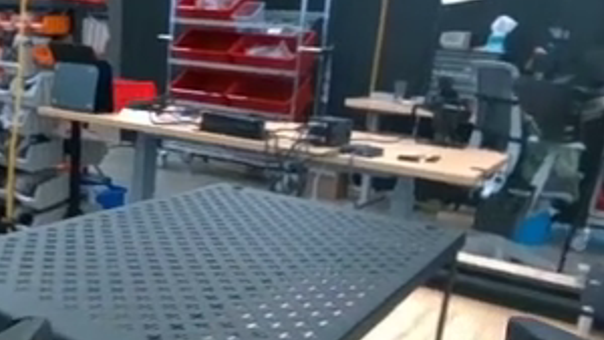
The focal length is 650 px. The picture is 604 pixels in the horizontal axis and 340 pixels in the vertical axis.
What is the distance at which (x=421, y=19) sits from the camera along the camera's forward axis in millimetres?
4383

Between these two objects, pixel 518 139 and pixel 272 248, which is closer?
pixel 272 248

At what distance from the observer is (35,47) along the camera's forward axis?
108.89 inches

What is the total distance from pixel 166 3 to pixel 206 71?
1.910ft

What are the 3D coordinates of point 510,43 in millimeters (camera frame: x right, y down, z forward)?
(1237, -750, 4201)

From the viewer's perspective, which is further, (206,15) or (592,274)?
(206,15)

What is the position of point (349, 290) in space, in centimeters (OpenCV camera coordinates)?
(2.5, 6.6, 35.2)

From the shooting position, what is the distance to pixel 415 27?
14.429ft

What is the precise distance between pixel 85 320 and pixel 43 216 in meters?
2.921

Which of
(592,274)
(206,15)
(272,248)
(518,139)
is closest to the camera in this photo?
(272,248)

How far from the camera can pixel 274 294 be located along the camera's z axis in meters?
0.333

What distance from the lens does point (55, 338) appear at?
26.0 centimetres

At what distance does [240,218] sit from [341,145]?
185.0cm

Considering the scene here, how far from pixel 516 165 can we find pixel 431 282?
2573 millimetres

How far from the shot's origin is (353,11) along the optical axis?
14.983 ft

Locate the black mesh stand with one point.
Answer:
(204, 282)

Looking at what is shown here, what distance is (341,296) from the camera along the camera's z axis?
0.340 m

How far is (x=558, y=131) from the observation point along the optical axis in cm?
63.2
